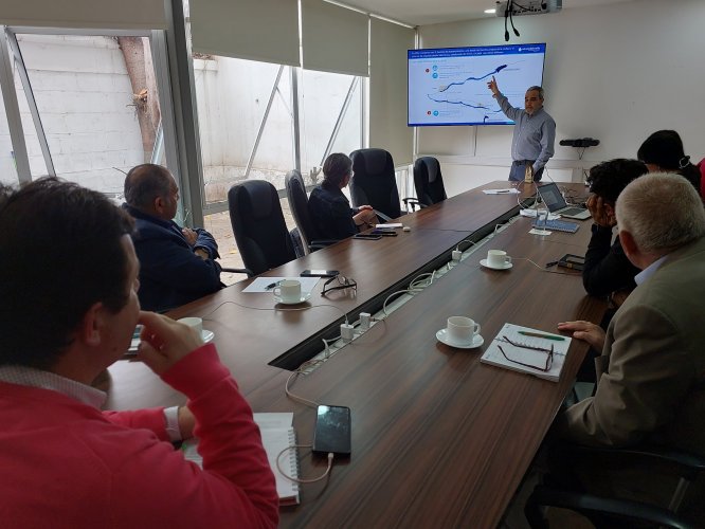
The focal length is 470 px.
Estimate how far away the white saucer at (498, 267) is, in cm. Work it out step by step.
Edge pixels: (479, 263), (512, 267)
Actual size ≈ 16.0 cm
Size in the image = √((512 − 479)² + (267 − 263)²) = 33 px
Depth = focal length × actual size ÷ size in the image = 470 × 16.0 ÷ 33 = 227.9 cm
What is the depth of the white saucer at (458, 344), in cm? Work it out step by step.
Edge pixels: (435, 335), (483, 343)
Actual size ≈ 15.9 cm
Size in the image = √((483 − 435)² + (343 − 335)²) = 49 px
Depth = focal length × actual size ÷ size in the image = 470 × 15.9 ÷ 49 = 152.5 cm
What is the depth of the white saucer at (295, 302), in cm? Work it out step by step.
Edge pixels: (274, 300), (310, 298)
Actual size ≈ 14.1 cm
Size in the image = √((310 − 274)² + (300 − 298)²) = 36 px
Depth = focal length × actual size ÷ size in the image = 470 × 14.1 ÷ 36 = 184.1 cm
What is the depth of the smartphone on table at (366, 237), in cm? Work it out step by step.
Edge pixels: (353, 235), (381, 237)
Actual size ≈ 17.3 cm
Size in the image = √((381 − 353)² + (237 − 235)²) = 28 px
Depth = focal length × actual size ÷ size in the image = 470 × 17.3 ÷ 28 = 290.4 cm
